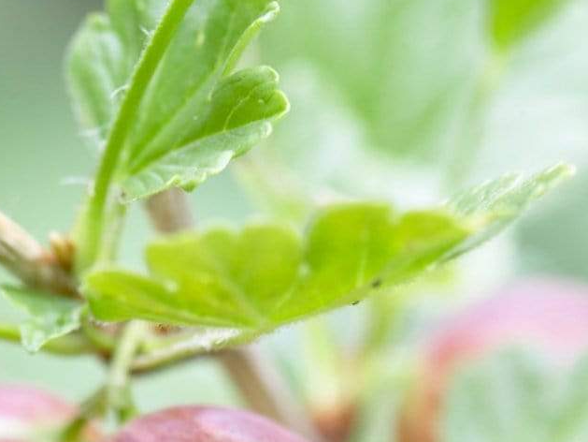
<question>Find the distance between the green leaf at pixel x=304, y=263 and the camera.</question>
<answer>~10.8 cm.</answer>
